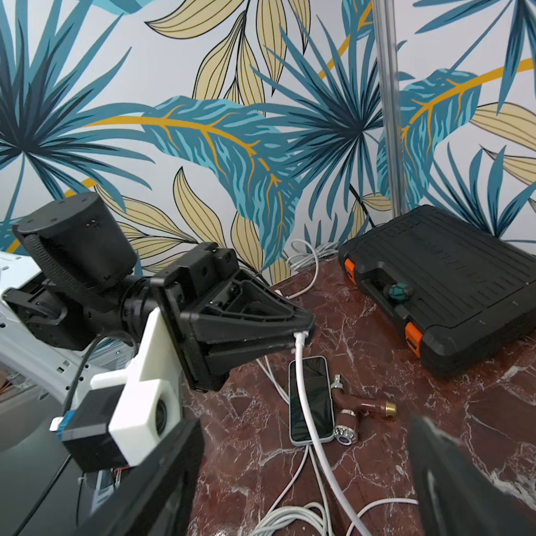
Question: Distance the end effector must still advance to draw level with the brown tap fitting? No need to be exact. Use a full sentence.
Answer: The approach depth from the fingertips to the brown tap fitting is about 0.28 meters.

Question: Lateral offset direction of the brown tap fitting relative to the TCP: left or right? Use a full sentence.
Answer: Relative to my fingers, the brown tap fitting is on my right.

